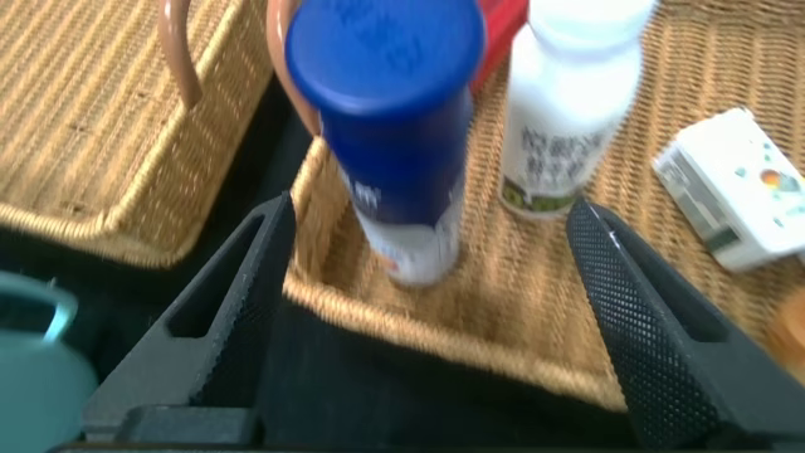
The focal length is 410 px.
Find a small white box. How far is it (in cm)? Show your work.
Location: (735, 189)
Endpoints: (694, 124), (784, 256)
Size in the image = sqrt((784 - 694)**2 + (256 - 124)**2) = 160 px
Physical size ~ 8.3 cm
Distance = focal length * physical size / size in the image = 410 * 8.3 / 160 = 21.3 cm
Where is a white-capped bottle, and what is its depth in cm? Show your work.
Location: (566, 115)
Endpoints: (507, 91), (625, 115)
Size in the image = sqrt((625 - 507)**2 + (115 - 91)**2) = 120 px
Physical size ~ 4.9 cm
Distance = focal length * physical size / size in the image = 410 * 4.9 / 120 = 16.7 cm
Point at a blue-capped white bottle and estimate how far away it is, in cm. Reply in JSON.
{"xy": [376, 115], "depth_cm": 9.6}
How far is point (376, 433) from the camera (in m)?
0.226
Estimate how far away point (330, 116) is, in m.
0.102
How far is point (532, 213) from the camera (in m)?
0.248
